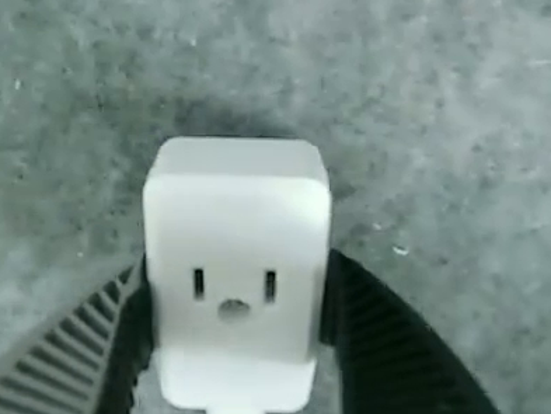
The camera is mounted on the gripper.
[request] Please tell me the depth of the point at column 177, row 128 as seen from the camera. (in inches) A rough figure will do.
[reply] Looks like 4 inches.
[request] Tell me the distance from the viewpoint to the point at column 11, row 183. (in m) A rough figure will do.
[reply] 0.11 meters, roughly.
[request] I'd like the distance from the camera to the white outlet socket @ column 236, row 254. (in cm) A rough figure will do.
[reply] The camera is 10 centimeters from the white outlet socket @ column 236, row 254.
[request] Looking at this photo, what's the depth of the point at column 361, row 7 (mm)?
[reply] Close to 104 millimeters.
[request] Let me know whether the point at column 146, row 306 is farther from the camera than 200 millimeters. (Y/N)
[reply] N
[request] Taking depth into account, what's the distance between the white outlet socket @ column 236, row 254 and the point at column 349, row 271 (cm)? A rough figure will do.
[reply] It's about 2 centimeters.
